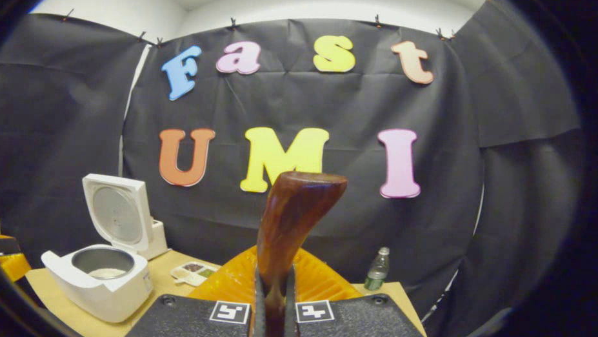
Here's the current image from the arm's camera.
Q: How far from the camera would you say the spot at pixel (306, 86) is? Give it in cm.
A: Approximately 86.8 centimetres
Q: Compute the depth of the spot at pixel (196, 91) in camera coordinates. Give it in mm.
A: Approximately 853 millimetres
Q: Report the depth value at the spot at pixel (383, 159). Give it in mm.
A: Approximately 785 millimetres
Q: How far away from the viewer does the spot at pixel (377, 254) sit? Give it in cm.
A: Approximately 75.4 centimetres
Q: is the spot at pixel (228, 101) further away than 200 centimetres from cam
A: Nope
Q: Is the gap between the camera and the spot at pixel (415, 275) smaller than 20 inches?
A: Nope
